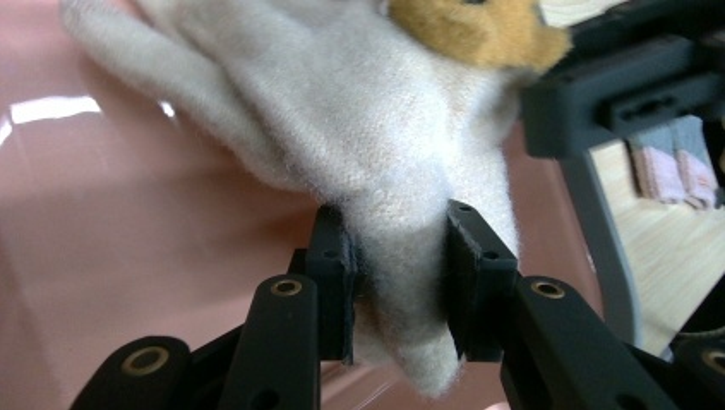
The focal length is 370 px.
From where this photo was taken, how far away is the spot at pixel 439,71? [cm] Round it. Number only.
9
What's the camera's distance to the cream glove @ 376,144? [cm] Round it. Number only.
9
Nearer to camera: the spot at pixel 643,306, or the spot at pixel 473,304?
spot at pixel 473,304
